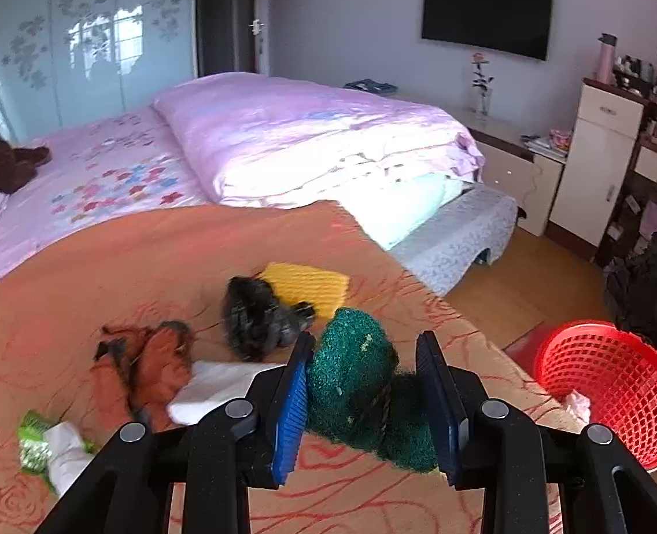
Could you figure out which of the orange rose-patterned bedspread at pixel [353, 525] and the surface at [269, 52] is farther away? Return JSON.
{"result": "surface at [269, 52]"}
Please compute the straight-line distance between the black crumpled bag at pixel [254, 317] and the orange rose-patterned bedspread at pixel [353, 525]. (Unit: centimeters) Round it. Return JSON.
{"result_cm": 15}
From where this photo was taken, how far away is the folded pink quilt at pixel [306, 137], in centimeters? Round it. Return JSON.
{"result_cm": 79}
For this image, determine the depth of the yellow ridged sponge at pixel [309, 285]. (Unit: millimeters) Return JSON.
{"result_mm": 308}
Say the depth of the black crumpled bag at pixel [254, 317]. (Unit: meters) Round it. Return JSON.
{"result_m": 0.25}
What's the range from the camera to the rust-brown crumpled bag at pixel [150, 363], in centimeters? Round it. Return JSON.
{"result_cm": 19}
